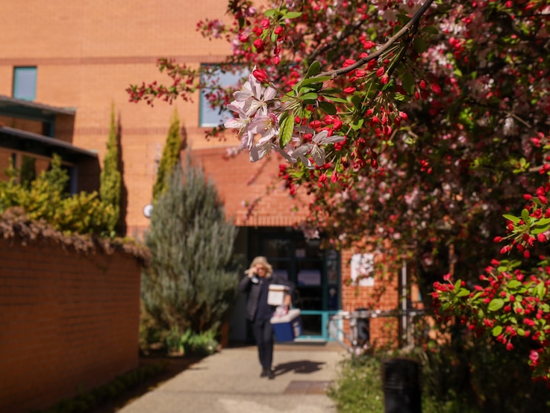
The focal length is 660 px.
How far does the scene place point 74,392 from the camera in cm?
776

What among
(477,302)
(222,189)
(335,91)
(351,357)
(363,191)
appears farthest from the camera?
(222,189)

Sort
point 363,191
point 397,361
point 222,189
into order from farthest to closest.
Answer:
point 222,189, point 363,191, point 397,361

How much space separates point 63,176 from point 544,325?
12377mm

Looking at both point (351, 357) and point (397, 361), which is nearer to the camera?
point (397, 361)

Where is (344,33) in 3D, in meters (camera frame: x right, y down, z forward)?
(0.56, -1.39, 5.30)

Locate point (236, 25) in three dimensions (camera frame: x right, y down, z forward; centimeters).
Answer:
(-32, -149, 546)

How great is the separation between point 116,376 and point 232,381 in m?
1.72

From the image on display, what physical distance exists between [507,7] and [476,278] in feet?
9.34

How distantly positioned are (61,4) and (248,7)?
16.2 meters

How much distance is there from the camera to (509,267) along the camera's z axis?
3489 mm

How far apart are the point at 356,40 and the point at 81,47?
14.7 meters

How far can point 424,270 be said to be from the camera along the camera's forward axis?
7762 mm

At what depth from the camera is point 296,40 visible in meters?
5.44

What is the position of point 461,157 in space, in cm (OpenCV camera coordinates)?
(121, -31, 428)

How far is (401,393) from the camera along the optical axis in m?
5.64

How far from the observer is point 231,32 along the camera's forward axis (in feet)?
19.1

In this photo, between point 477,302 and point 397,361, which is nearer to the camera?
point 477,302

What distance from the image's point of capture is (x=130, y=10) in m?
18.3

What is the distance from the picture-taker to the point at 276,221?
48.8ft

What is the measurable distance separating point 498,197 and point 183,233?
399 inches

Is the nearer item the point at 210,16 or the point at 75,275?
the point at 75,275

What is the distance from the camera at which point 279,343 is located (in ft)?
52.8
